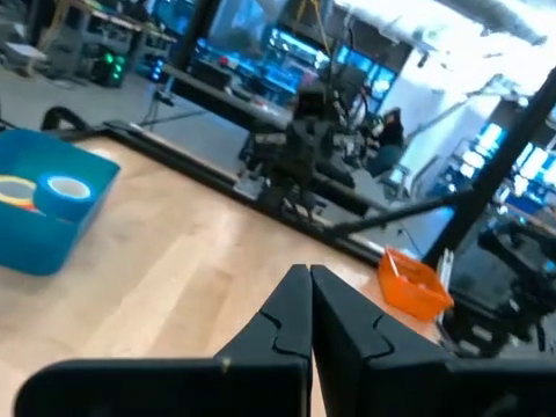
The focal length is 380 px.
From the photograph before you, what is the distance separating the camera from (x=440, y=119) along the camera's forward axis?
4.32 m

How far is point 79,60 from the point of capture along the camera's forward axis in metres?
3.91

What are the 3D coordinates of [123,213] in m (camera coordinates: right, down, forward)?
(-0.212, 0.007, 0.508)

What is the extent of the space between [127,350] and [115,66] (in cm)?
475.4

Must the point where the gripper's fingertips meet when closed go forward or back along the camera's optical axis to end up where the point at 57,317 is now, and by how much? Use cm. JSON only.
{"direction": "forward", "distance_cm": 19.6}

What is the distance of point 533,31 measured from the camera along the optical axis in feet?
13.25

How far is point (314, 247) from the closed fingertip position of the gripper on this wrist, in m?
0.63

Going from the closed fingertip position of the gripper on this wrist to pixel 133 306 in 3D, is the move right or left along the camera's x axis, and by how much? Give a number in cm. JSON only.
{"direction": "left", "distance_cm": 14.9}

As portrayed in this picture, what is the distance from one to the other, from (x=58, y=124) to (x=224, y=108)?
0.51m

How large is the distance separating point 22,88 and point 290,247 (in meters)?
3.65

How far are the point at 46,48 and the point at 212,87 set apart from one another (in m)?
3.58

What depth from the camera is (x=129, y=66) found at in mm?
4548

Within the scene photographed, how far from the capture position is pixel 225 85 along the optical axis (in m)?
1.11

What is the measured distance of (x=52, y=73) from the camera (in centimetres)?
374.5

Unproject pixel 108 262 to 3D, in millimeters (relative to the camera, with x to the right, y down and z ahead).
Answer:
(-184, 58, 400)

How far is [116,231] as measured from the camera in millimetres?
462

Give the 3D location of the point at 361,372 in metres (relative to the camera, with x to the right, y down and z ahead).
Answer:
(0.014, 0.027, 0.061)

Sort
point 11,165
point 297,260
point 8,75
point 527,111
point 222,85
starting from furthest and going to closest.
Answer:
point 8,75 → point 222,85 → point 527,111 → point 297,260 → point 11,165

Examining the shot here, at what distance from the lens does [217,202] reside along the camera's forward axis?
706mm

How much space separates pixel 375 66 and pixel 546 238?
155.84 inches

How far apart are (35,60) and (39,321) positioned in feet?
13.40

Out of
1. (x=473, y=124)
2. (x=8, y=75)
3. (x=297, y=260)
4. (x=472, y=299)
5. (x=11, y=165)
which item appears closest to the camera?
(x=11, y=165)

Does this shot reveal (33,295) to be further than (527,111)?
No

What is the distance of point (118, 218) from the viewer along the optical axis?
49.1cm

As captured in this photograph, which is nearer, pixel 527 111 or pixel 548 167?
pixel 527 111

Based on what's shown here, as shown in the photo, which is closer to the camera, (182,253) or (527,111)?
(182,253)

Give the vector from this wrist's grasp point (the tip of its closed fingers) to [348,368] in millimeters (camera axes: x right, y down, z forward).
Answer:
(5, 9, -41)
